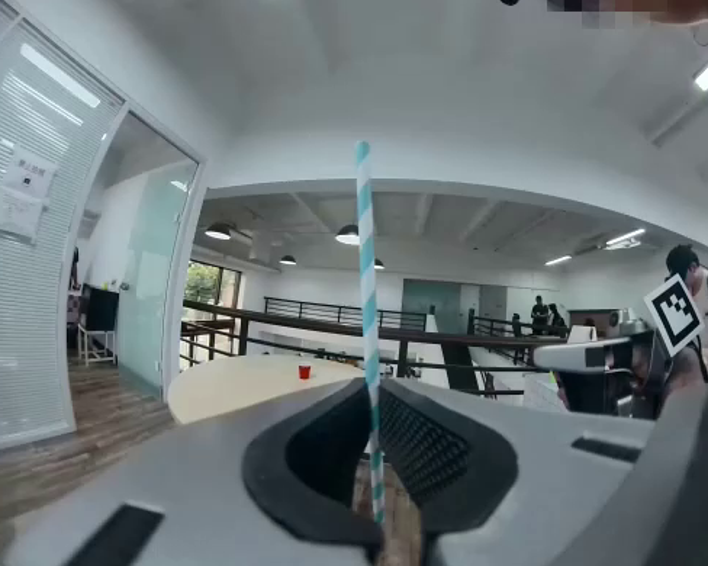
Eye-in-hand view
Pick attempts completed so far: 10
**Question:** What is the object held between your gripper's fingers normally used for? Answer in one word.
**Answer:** Drinking

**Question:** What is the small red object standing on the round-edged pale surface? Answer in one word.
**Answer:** Cup

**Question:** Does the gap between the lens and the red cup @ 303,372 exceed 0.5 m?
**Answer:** Yes

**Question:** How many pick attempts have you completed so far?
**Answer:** 10 pick attempts

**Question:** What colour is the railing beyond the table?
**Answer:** The railing is dark brown or black.

